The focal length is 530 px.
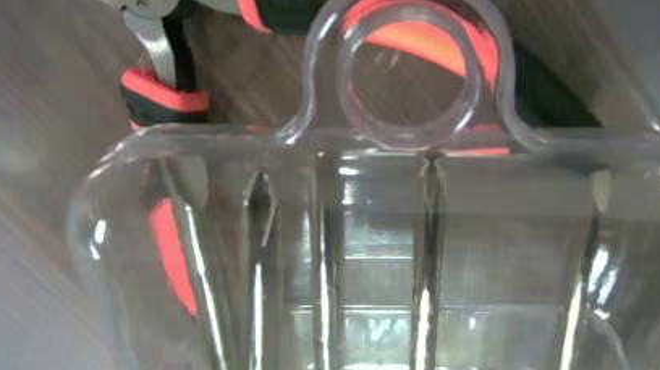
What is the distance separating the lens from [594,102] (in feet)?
0.406

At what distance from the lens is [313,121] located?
0.136m

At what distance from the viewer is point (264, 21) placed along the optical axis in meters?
0.118

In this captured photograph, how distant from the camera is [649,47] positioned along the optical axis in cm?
11.7

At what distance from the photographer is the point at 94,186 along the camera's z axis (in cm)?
16.4

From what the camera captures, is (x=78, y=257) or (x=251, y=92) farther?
(x=78, y=257)

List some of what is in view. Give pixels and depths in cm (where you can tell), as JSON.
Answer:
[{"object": "case", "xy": [414, 306]}, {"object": "pliers", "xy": [188, 7], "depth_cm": 12.6}]

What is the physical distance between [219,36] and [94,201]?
0.065m

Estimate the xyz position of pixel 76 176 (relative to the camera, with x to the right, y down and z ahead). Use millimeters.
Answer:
(-75, -2, 166)

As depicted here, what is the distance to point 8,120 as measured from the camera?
0.165 meters

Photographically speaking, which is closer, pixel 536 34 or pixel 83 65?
pixel 536 34

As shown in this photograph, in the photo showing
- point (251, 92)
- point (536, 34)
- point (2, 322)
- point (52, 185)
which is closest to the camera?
point (536, 34)

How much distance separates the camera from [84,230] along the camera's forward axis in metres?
0.172

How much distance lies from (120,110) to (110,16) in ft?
0.081

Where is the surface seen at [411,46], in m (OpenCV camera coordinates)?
(0.018, -0.030, 0.116)

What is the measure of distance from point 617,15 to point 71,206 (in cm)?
16.1

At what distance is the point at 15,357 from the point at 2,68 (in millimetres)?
106

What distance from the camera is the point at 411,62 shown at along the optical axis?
128 mm
